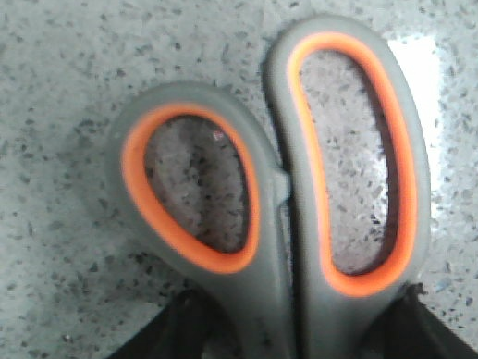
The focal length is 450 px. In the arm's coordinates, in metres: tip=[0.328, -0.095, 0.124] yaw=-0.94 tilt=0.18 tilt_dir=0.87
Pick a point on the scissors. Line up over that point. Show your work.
Scissors: pixel (300, 342)
Spot straight below the gripper: (294, 324)
Offset right in the picture ≈ 0.001 m
Offset up in the picture ≈ -0.005 m
Picture right, in the arm's axes = (cos(yaw), sin(yaw)) = (cos(-0.94), sin(-0.94)) = (0.590, -0.808)
Picture up, in the arm's axes = (-sin(yaw), cos(yaw)) = (0.808, 0.590)
Move = offset right × picture right + offset up × picture up = 0.001 × (0.590, -0.808) + (-0.005) × (0.808, 0.590) = (-0.003, -0.004) m
Goal = tip + move = (0.328, -0.095) + (-0.003, -0.004) = (0.325, -0.099) m
Length of the move = √((-0.003)² + (-0.004)²) = 0.005 m
Already lined up (within 0.02 m)? 0.005 < 0.02, so yes
